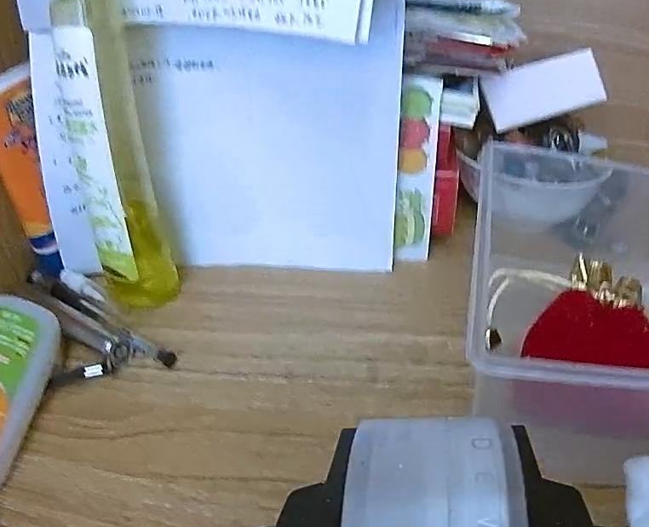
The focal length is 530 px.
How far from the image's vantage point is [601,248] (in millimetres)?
287

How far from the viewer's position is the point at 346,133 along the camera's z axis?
10.14 inches

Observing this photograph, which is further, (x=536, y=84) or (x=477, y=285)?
(x=536, y=84)

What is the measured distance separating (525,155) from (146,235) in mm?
207

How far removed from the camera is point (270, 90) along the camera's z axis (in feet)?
0.821

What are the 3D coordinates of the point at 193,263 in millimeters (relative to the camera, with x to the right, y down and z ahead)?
(-81, -1, 317)

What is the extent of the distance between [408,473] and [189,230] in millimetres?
249

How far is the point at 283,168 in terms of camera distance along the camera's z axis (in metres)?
0.275

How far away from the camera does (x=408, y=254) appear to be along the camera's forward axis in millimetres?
306

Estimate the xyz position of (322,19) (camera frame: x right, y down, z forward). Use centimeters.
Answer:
(-0.4, -9.0, 18.0)

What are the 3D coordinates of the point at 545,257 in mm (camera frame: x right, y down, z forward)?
(135, -5, 302)

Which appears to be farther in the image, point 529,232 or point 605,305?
point 529,232

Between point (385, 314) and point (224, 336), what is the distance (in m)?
0.085

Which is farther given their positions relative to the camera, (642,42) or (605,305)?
(642,42)

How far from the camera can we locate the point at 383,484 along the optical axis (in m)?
0.080

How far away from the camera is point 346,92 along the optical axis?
9.59 inches

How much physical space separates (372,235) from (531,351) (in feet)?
0.372

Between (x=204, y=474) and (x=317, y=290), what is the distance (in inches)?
4.87

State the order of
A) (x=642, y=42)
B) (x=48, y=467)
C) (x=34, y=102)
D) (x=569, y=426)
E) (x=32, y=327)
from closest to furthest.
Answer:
(x=569, y=426), (x=48, y=467), (x=32, y=327), (x=34, y=102), (x=642, y=42)

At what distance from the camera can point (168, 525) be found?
184mm

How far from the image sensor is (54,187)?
0.284 m

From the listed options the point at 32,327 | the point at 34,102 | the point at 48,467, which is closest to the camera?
the point at 48,467

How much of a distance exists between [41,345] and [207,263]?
0.380 ft
